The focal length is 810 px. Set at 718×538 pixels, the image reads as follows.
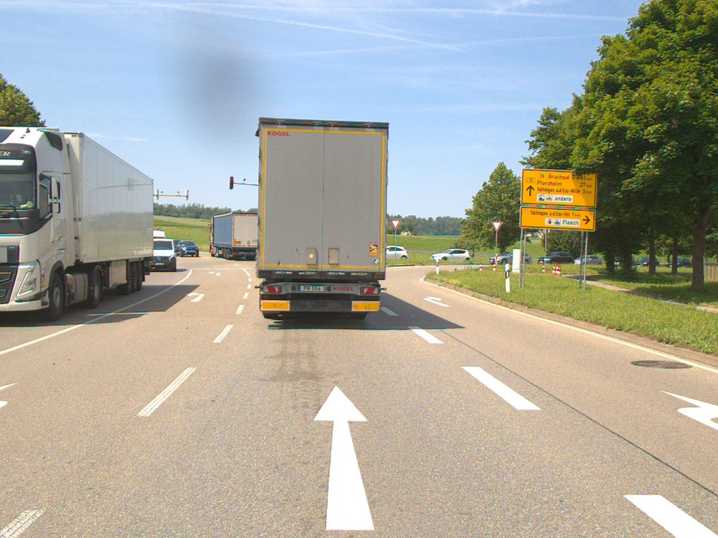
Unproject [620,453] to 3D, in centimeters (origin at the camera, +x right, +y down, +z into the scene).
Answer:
(203, 136, 628)

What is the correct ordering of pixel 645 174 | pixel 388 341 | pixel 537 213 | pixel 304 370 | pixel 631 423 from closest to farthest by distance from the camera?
pixel 631 423 < pixel 304 370 < pixel 388 341 < pixel 645 174 < pixel 537 213

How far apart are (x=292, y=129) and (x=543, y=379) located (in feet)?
24.6

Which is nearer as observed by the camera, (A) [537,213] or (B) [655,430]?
(B) [655,430]

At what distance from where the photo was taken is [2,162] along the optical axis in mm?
16285

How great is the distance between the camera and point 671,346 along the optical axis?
13.3 meters

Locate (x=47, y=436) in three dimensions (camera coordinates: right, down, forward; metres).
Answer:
(-2.53, 1.30, 6.65)

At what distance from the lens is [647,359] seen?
12215 millimetres

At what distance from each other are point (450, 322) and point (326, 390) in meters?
9.21

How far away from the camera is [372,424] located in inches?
287

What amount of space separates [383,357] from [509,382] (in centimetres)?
255

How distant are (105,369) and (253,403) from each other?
3.05 m

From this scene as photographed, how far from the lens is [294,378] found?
993 cm

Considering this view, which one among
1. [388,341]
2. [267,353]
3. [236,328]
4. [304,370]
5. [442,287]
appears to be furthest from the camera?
[442,287]

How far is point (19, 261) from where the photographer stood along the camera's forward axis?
642 inches

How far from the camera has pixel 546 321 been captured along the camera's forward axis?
18707 millimetres

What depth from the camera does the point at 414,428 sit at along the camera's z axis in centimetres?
711

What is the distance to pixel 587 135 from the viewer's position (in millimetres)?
31217

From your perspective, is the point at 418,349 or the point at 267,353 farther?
the point at 418,349

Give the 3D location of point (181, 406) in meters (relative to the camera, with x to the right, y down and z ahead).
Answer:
(-1.72, 1.28, 7.94)

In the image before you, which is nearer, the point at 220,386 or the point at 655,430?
the point at 655,430

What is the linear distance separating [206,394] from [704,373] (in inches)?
260

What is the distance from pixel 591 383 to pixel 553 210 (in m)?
20.1
